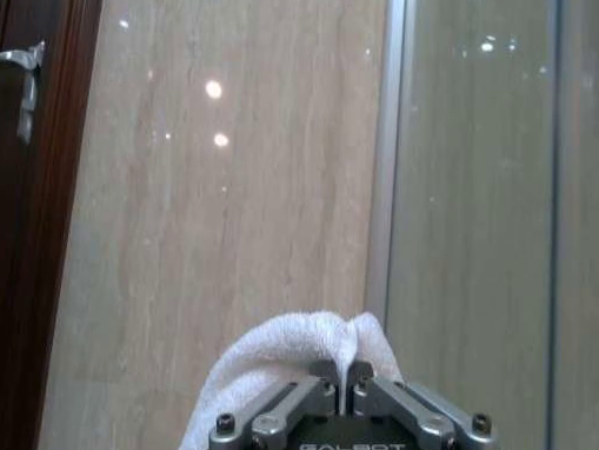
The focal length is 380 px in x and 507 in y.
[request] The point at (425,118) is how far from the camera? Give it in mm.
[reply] 724
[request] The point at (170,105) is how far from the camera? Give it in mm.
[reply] 689
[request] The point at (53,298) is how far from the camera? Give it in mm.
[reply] 605
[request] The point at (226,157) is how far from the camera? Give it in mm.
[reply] 698
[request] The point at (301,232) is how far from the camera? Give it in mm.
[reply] 709
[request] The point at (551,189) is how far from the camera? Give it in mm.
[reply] 354
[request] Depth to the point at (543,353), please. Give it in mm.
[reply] 338
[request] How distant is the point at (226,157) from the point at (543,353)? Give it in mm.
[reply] 538
